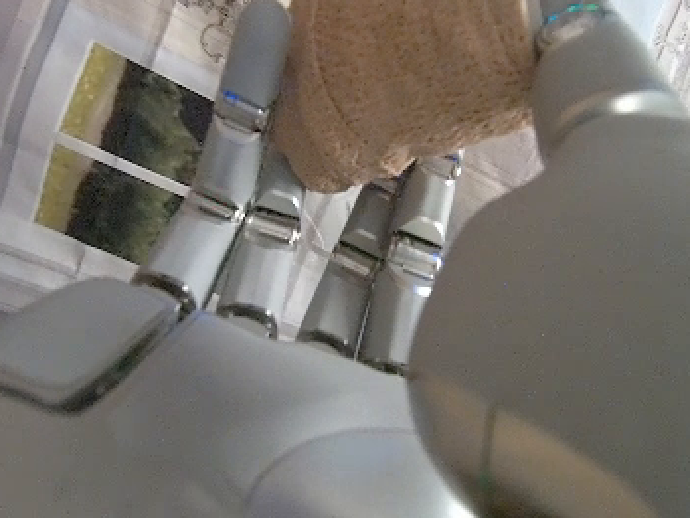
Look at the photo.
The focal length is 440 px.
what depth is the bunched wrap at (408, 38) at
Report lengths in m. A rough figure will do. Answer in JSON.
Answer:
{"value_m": 0.10}
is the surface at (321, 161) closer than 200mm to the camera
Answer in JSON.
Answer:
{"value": true}
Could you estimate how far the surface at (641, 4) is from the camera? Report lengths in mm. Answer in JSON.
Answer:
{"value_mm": 422}
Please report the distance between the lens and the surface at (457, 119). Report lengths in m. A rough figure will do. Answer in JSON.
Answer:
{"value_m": 0.10}
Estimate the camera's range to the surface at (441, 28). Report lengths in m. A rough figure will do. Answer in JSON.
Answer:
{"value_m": 0.09}
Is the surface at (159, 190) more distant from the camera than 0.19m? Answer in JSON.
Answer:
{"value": true}
